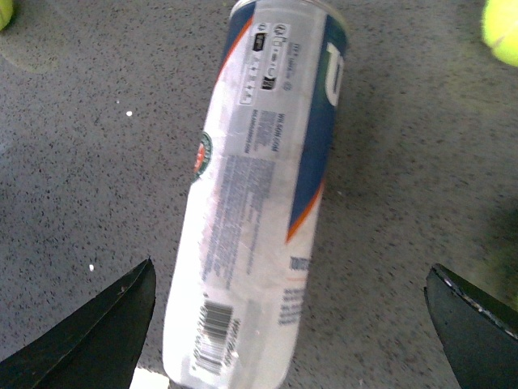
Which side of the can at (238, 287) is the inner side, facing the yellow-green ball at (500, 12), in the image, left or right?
right
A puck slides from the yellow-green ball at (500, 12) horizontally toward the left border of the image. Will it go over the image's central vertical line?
yes
